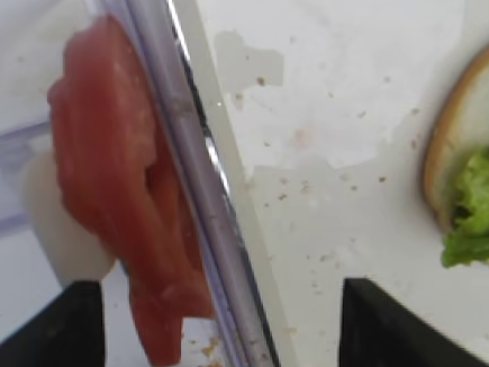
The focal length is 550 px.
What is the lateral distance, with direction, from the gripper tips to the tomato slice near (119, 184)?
24 millimeters to the left.

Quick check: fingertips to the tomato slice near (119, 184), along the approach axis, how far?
Approximately 20 millimeters.

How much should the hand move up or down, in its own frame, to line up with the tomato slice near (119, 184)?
25 millimeters up.

